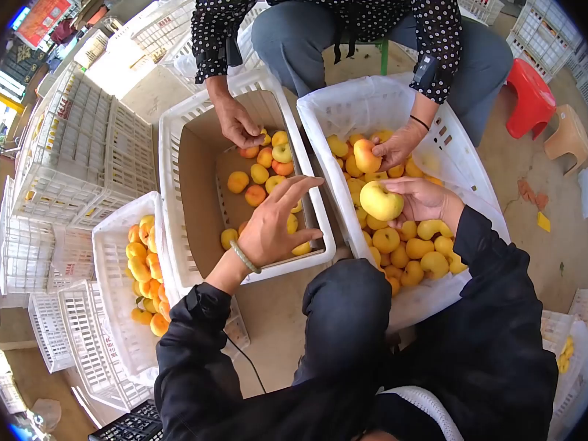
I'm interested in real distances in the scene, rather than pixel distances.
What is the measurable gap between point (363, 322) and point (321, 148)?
0.315 m

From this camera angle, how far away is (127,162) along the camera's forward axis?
26.06 inches

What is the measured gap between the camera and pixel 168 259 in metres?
0.450

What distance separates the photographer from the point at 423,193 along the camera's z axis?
0.988ft

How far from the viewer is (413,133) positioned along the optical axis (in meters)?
0.398

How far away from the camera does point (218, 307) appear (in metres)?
0.274

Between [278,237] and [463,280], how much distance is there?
36.7cm

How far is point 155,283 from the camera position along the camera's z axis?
0.555 metres

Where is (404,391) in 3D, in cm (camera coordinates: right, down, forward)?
(13.6, 20.9, 19.2)

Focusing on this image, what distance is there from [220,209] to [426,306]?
682mm

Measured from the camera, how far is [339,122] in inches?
21.14

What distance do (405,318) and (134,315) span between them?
0.765 metres

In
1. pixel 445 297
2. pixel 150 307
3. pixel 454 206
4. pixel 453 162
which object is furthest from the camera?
pixel 150 307

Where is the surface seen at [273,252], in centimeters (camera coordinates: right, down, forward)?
(-2.7, 4.1, 28.4)

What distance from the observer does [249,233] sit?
11.26 inches

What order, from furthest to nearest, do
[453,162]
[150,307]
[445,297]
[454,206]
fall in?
[150,307]
[453,162]
[445,297]
[454,206]

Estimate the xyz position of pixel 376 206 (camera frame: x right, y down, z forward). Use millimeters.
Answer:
(121, -21, 316)

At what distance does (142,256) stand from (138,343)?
334 mm

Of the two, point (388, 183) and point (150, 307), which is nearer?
point (388, 183)

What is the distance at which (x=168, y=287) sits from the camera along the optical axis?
0.464m

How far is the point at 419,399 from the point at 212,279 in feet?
1.010

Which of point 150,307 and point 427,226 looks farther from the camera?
point 150,307
